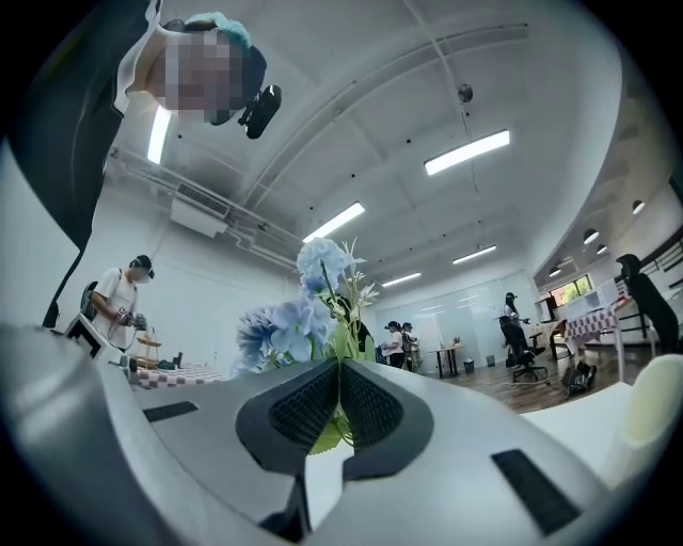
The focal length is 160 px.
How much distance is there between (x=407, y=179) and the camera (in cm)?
263.3

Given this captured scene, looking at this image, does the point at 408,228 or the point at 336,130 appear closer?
the point at 336,130

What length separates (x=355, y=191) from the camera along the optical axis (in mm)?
2871

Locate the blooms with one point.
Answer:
[280, 320]

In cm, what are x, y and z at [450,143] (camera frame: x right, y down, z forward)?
(181.6, -222.0, 187.8)

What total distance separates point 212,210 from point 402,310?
5.92 metres

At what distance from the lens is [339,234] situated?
4.01 metres

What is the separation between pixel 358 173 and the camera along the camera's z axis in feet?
8.28

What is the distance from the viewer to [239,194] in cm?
235.3

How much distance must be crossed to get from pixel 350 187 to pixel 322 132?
1203 mm

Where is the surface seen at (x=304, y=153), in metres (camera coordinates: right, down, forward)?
(-0.559, -1.949, 2.111)

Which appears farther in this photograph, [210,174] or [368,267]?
[368,267]

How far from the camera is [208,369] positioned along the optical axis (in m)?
1.38

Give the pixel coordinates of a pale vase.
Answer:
[654, 400]

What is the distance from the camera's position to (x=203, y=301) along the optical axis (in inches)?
92.54

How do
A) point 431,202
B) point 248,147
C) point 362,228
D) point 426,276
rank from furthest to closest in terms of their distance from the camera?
point 426,276, point 362,228, point 431,202, point 248,147

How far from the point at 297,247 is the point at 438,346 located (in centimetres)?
507.2

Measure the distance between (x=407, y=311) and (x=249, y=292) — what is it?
4.91 m

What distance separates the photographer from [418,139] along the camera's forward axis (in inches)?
75.24
